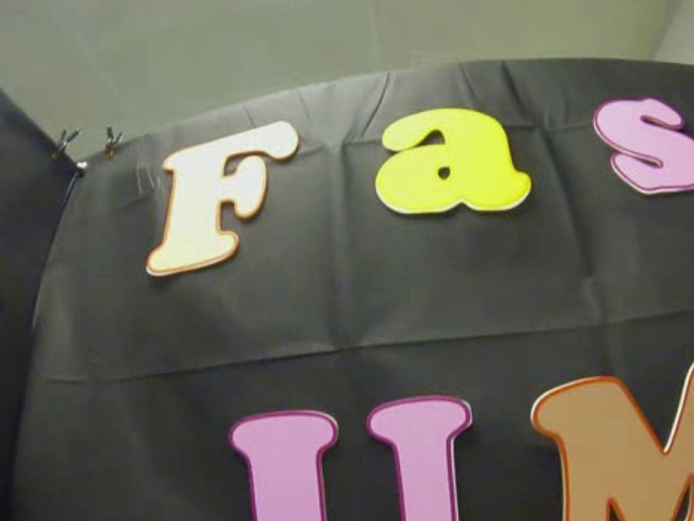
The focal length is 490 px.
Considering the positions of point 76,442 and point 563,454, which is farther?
point 76,442

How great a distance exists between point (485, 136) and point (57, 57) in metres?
1.716

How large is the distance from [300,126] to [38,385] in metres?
0.688

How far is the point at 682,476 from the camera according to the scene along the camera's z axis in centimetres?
40.1

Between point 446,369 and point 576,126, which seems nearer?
point 446,369

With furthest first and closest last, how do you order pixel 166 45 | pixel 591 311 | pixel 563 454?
1. pixel 166 45
2. pixel 591 311
3. pixel 563 454

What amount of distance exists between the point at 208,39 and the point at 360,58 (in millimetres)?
614

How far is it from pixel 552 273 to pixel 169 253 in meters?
0.577

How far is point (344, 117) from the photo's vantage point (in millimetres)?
819

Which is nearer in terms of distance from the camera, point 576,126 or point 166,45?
point 576,126

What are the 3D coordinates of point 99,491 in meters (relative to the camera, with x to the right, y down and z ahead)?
(-0.371, 0.364, 0.542)

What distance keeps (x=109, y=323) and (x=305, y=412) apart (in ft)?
1.228

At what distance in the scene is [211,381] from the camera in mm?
604

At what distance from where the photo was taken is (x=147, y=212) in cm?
79.9

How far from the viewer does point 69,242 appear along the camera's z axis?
807 mm

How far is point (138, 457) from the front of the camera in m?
0.564

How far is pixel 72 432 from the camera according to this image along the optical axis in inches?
23.49

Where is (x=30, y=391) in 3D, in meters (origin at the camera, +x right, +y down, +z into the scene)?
(-0.542, 0.221, 0.644)

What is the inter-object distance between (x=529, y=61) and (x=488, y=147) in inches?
11.64

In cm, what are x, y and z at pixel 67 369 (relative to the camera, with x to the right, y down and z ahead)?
(-45.8, 17.8, 65.5)

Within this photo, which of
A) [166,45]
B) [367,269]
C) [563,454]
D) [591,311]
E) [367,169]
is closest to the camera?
[563,454]

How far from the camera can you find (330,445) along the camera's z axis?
0.531 metres

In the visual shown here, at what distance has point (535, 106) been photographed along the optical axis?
28.74 inches
